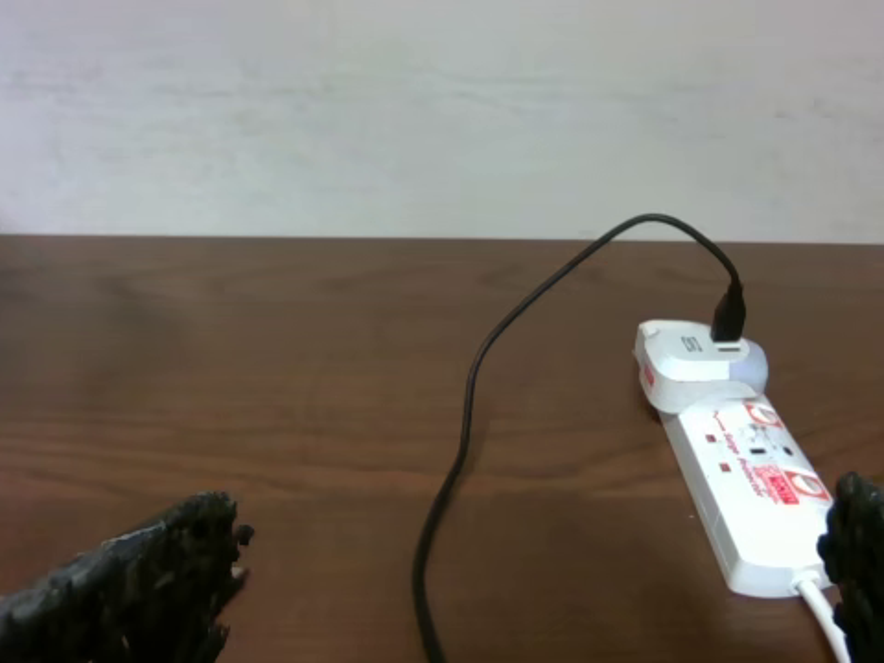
gripper advance needed to reach the charger at (x=680, y=367) (mm) ... 233
fingertip-to-charger at (x=680, y=367) lateral offset (mm) ... right 94
the socket at (x=759, y=488) sideways correction (mm) ... right 119
jaw tips to the socket at (x=759, y=488) forward along the approach axis (mm) ... 161
